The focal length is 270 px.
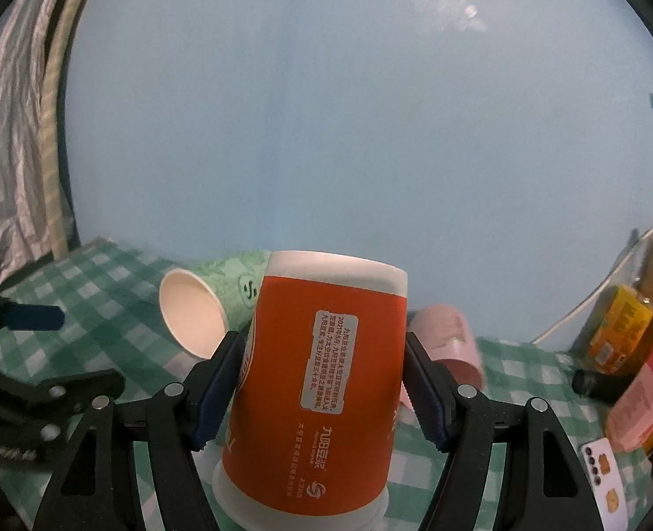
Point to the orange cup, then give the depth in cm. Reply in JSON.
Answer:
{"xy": [317, 378], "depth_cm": 8.1}

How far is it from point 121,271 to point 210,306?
0.193 m

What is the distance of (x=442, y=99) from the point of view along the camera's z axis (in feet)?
0.738

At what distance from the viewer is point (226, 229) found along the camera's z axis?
0.341m

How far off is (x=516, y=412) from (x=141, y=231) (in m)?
0.502

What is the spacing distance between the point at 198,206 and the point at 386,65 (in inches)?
11.53

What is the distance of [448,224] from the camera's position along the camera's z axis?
0.918 ft

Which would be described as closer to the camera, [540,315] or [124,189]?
[540,315]

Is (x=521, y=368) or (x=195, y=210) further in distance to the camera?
(x=195, y=210)

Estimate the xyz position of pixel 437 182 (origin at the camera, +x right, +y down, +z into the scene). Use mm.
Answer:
(118, -89, 264)

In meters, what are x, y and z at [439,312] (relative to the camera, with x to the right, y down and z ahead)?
(0.109, 0.045, 0.243)

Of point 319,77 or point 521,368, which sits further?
point 521,368

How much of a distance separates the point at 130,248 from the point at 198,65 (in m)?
0.318

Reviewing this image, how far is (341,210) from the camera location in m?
0.300

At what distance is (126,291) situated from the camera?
28.4cm

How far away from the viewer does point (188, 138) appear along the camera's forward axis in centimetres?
30.0

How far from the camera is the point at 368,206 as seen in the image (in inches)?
11.51

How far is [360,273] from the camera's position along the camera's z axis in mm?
94
